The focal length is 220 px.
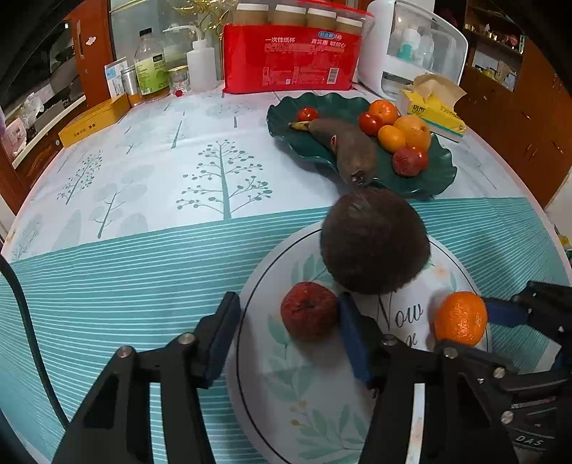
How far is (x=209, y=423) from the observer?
84 millimetres

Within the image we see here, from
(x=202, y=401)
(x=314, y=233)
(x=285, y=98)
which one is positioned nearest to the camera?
(x=202, y=401)

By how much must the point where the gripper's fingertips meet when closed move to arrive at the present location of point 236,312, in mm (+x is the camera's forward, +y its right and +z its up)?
(-19, -26, -3)

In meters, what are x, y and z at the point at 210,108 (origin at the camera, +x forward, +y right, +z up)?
(0.305, -0.125, 0.225)

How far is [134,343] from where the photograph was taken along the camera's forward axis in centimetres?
10.5

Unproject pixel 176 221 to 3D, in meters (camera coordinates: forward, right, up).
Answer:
(0.161, -0.086, 0.016)

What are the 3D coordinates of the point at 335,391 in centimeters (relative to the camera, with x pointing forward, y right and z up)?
(9.9, 2.8, -8.2)

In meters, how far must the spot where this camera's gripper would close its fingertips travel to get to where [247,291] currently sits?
0.023

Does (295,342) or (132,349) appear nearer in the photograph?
(132,349)

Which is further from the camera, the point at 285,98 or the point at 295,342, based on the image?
the point at 285,98

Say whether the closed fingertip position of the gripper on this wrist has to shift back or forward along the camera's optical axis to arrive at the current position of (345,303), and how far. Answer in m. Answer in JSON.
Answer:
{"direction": "back", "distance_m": 0.027}

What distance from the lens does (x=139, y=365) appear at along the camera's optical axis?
61 mm

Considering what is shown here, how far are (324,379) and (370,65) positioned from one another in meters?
0.582

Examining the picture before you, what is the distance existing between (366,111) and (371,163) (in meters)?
0.235

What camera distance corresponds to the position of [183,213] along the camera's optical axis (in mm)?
166

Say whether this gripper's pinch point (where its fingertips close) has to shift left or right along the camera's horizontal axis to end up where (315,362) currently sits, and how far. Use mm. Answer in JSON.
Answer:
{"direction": "right", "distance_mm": 18}

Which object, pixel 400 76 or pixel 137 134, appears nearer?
pixel 137 134

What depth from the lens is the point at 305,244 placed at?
15.4cm

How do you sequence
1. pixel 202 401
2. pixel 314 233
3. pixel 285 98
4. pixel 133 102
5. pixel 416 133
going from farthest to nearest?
pixel 133 102, pixel 285 98, pixel 416 133, pixel 314 233, pixel 202 401

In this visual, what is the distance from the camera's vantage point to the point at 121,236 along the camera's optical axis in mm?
150

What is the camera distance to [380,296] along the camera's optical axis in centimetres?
13.3

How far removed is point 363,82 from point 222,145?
0.458 meters

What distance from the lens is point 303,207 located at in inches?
6.87

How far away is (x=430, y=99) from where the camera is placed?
0.279 m

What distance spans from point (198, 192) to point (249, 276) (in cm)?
9.5

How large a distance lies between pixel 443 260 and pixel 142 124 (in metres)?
0.461

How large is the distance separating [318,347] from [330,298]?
0.105 feet
